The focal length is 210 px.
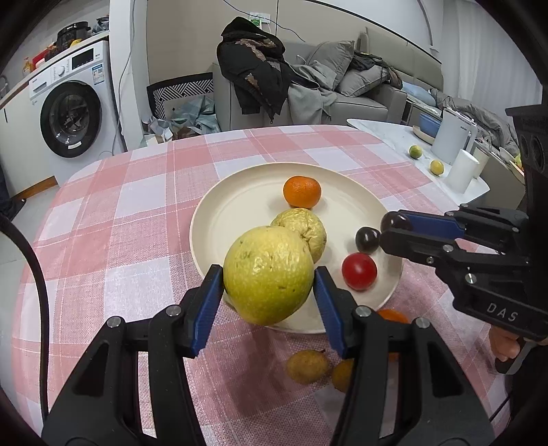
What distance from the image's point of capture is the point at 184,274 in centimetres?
16.6

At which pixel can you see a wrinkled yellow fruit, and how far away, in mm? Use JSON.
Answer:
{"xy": [303, 228], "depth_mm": 152}

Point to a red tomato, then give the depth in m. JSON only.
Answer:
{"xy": [359, 271], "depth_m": 0.146}

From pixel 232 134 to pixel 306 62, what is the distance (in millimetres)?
1459

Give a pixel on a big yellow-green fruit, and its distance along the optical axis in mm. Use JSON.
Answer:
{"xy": [268, 274], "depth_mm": 93}

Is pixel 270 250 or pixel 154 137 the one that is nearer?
pixel 270 250

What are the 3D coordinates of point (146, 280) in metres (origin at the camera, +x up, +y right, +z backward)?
(-0.058, -0.106, -0.156)

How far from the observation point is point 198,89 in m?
1.385

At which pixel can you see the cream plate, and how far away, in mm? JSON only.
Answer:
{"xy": [240, 206], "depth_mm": 220}

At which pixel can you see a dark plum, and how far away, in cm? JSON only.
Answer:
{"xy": [367, 240], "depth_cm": 17.6}

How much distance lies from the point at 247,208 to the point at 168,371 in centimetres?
18.3

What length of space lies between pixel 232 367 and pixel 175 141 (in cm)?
36.5

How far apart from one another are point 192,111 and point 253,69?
834 millimetres

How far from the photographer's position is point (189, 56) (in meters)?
1.187

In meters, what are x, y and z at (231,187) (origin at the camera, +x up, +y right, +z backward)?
(0.030, -0.040, -0.224)

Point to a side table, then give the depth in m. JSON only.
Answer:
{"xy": [394, 137], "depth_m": 0.717}

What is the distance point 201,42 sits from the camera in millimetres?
1137

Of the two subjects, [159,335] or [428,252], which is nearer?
[159,335]

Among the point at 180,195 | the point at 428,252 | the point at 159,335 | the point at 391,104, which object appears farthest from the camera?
the point at 391,104

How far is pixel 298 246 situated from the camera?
4.17 inches

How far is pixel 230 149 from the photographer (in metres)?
0.327

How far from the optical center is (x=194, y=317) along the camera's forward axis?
0.074 meters

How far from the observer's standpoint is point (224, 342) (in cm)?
12.8
